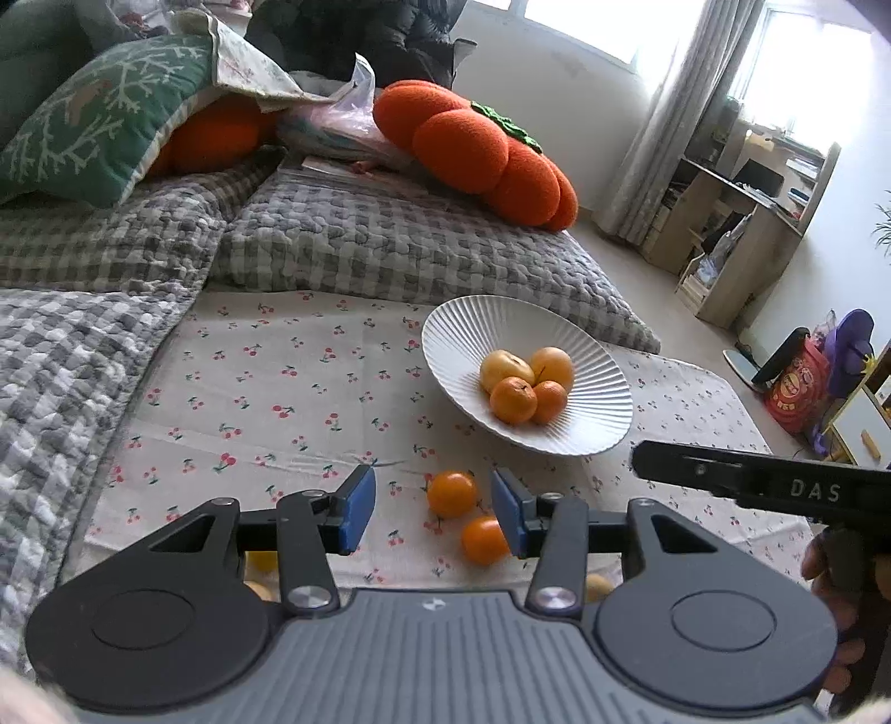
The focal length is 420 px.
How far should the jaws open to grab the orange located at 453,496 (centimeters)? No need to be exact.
About 3 centimeters, judging by the image.

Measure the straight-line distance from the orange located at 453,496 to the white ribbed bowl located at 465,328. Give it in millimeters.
Looks like 189 millimeters.

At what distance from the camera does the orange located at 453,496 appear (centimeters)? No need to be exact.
About 28 centimeters.

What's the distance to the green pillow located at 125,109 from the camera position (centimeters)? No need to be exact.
The depth is 29 centimeters.

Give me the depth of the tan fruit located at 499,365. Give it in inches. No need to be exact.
The tan fruit located at 499,365 sits about 14 inches away.

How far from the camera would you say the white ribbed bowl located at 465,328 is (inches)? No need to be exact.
Estimated at 16 inches.

